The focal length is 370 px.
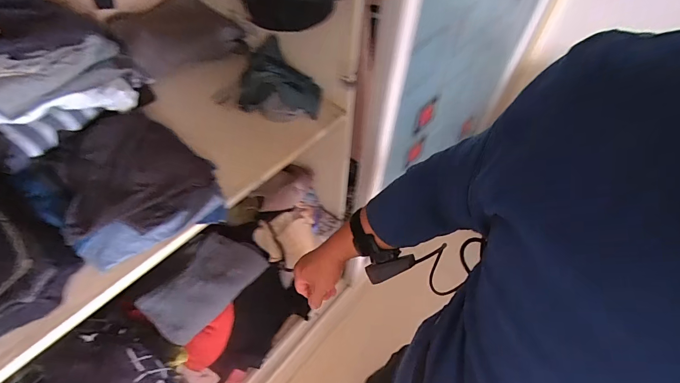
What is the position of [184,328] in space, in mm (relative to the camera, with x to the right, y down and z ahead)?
(-369, 325, 875)

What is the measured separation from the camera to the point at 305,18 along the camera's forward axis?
0.66 m

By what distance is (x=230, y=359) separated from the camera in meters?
1.03

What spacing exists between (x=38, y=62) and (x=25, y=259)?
386mm

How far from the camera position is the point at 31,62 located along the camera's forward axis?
2.147ft

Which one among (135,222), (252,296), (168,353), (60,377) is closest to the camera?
(135,222)

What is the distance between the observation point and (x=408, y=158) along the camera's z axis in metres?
0.98

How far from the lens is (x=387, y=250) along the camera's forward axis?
0.53m

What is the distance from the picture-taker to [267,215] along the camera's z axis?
1.10 metres

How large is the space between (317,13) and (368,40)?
0.10 m

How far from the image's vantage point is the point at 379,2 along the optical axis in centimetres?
66.5

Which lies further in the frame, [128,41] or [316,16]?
[128,41]

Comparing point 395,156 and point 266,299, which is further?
point 266,299

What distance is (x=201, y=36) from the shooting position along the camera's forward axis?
2.974 ft

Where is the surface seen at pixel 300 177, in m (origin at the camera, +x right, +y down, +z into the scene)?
(-0.116, -0.041, 1.094)

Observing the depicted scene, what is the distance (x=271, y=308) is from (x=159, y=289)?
0.34 metres

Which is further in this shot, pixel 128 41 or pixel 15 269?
pixel 128 41

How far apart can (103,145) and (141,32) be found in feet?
1.15

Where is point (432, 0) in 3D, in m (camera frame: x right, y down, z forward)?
(0.143, -0.293, 0.566)

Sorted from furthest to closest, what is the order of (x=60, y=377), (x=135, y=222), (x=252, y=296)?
(x=252, y=296) > (x=60, y=377) > (x=135, y=222)

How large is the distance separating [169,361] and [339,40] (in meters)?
0.80

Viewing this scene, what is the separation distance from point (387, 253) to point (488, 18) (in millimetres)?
647

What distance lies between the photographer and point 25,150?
663 millimetres
